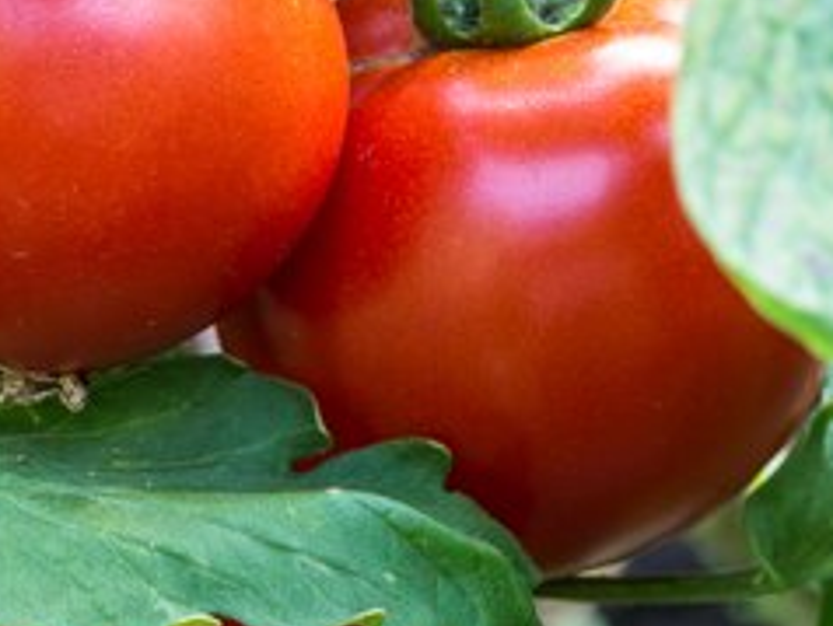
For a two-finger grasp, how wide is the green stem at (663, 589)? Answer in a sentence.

The estimated width of the green stem at (663, 589) is 0.3 cm.

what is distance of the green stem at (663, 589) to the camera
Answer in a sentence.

Relative to the camera, the green stem at (663, 589) sits at a depth of 51.9 cm.

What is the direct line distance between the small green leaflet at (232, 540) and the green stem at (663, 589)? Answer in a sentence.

Between the small green leaflet at (232, 540) and the green stem at (663, 589), the distance is 7.4 cm.

